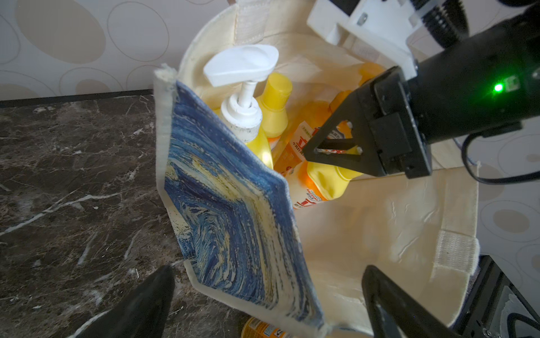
fingertip-to-small bottle seen at 244,64 lateral offset: left: 14 millimetres
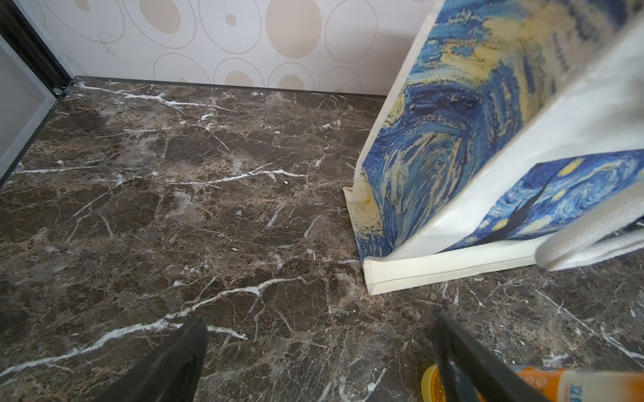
fingertip-to-big yellow bottle lateral offset: right: 137 millimetres
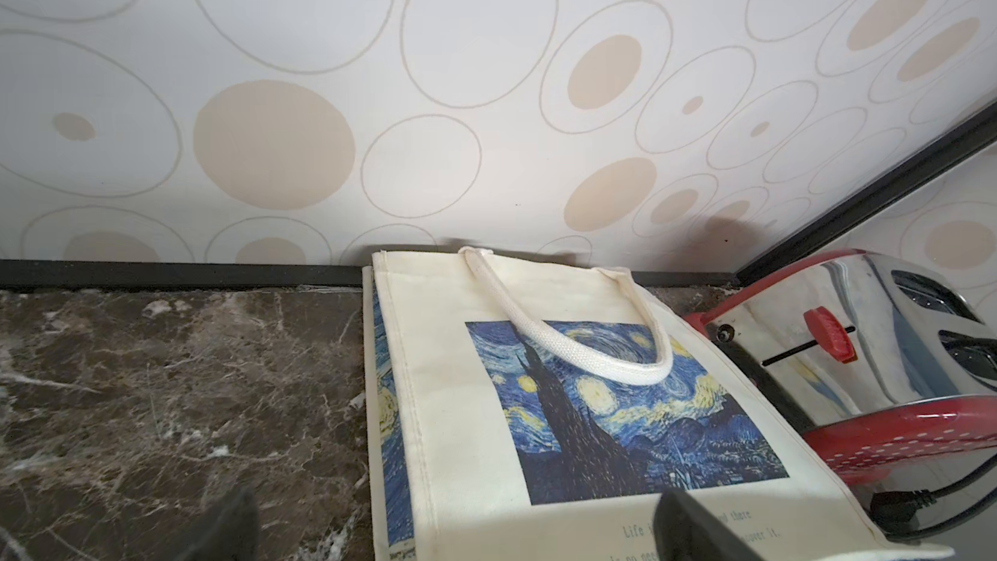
fingertip-to-bag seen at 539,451 lateral offset: right: 49 millimetres
